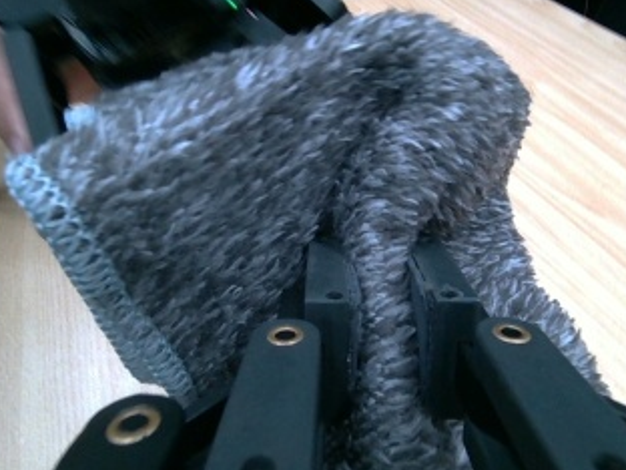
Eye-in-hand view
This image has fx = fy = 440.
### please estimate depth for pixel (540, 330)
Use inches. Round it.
3 inches

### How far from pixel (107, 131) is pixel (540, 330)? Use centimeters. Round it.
8 centimeters

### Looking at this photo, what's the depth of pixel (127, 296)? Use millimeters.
73 millimeters

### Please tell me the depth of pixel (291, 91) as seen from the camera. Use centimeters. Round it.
8 centimeters

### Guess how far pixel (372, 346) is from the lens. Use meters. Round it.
0.08 meters

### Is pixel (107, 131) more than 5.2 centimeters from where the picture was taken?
yes

